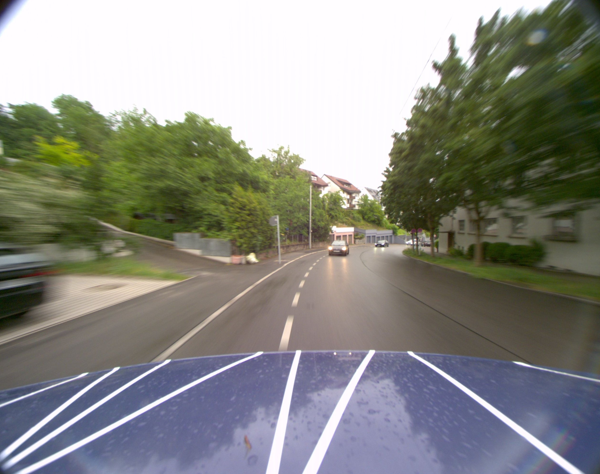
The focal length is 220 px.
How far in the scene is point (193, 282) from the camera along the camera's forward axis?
790 cm

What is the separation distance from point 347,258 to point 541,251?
10.9 meters

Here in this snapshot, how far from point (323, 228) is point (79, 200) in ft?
91.7

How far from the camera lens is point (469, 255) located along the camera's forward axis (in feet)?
59.3

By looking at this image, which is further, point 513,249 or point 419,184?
point 513,249

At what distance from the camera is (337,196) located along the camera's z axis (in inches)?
1891

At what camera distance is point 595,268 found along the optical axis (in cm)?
907

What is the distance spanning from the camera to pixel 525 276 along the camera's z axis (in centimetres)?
939

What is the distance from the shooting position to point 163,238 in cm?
1619

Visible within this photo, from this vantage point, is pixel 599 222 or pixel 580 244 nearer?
pixel 599 222

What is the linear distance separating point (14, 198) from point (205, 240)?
746 cm

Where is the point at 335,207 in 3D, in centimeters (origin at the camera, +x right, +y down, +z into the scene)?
(787, -649, 4879)

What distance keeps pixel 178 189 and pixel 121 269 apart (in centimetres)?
734

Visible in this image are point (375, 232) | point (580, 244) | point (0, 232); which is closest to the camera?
point (0, 232)

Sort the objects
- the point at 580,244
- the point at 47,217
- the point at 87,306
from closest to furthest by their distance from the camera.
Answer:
the point at 87,306 < the point at 47,217 < the point at 580,244

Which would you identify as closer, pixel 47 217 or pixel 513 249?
pixel 47 217

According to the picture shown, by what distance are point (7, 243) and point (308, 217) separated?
2644cm

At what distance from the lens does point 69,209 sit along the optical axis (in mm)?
7862

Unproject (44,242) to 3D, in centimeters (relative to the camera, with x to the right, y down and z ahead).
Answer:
(-829, 19, 702)

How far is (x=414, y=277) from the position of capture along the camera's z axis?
9644 millimetres

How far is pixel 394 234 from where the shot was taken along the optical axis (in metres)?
72.5

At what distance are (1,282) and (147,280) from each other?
14.3ft

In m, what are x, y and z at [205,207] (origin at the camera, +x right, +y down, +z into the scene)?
(-5.98, -1.88, 13.86)
